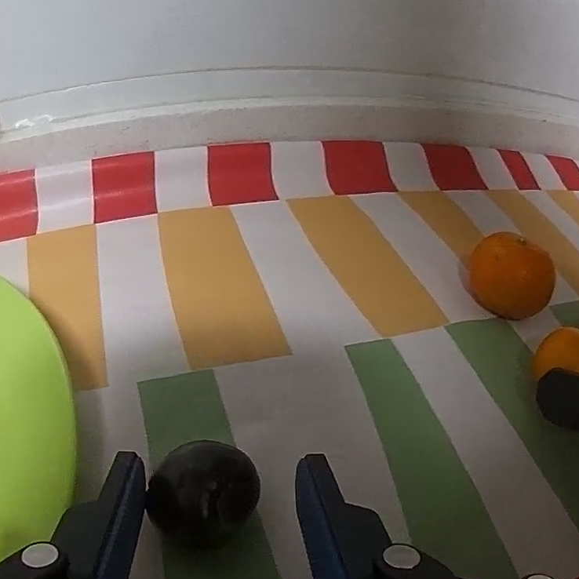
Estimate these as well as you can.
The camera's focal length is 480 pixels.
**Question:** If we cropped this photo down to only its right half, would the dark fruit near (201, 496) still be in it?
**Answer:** no

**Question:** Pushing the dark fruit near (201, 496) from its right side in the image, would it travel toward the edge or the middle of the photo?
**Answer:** the edge

